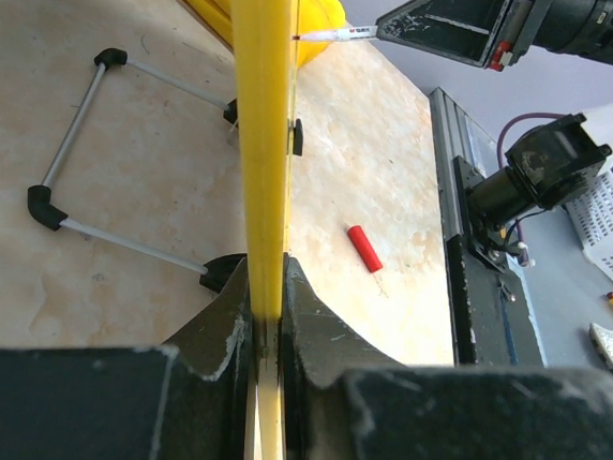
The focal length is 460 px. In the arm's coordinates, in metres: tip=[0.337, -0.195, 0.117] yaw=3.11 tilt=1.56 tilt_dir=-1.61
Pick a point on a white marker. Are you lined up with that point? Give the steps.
White marker: pixel (355, 32)
Going straight down, the gripper lands at: (142, 374)
Error right in the picture ≈ 0.088 m
Error up in the picture ≈ 0.250 m
Picture right, in the arm's axes = (cos(yaw), sin(yaw)) = (cos(3.11), sin(3.11)) = (-1.000, 0.032)
Picture up, in the arm's axes = (-sin(yaw), cos(yaw)) = (-0.032, -1.000)
Move = error right × picture right + error up × picture up = 0.088 × (-1.000, 0.032) + 0.250 × (-0.032, -1.000) = (-0.096, -0.247) m
Target = tip + move = (0.337, -0.195) + (-0.096, -0.247) = (0.241, -0.442) m
Length of the move = √((-0.096)² + (-0.247)²) = 0.265 m
Lined up (within 0.02 m)? 0.265 ≥ 0.02, so no
